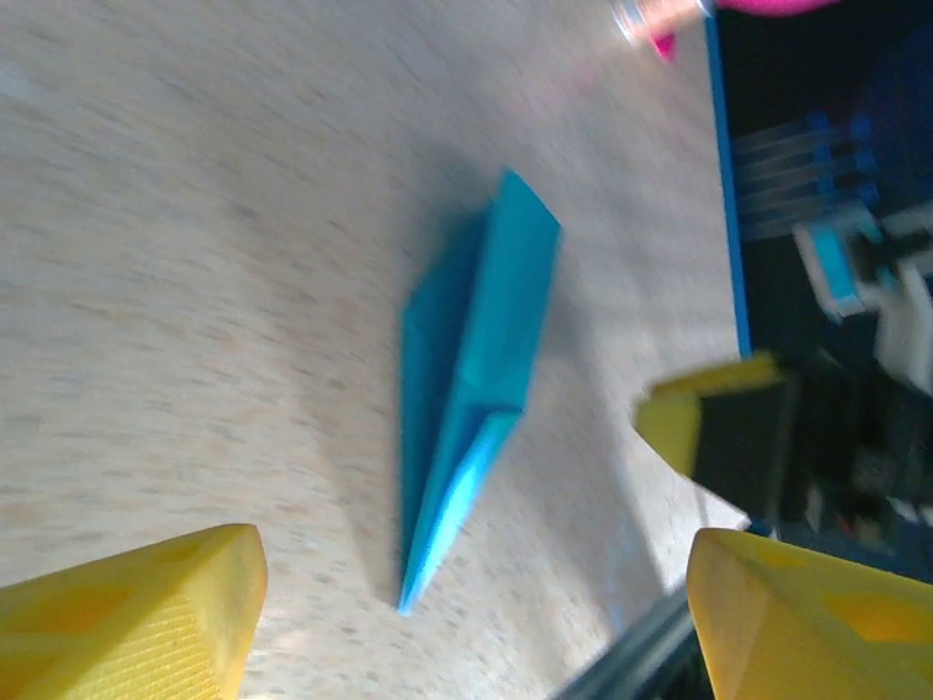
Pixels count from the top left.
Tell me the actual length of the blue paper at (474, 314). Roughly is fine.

Approx. 20 centimetres

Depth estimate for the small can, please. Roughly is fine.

Approx. 47 centimetres

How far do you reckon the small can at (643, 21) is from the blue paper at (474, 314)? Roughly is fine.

Approx. 37 centimetres

